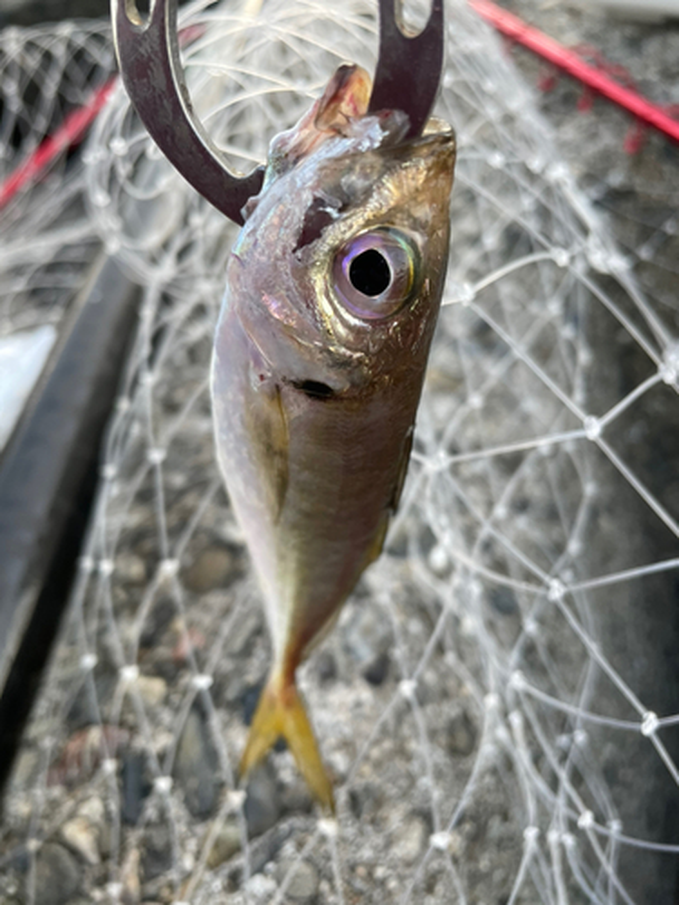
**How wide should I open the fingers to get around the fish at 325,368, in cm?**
about 2.7 cm

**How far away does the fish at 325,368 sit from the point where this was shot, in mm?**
about 129 mm

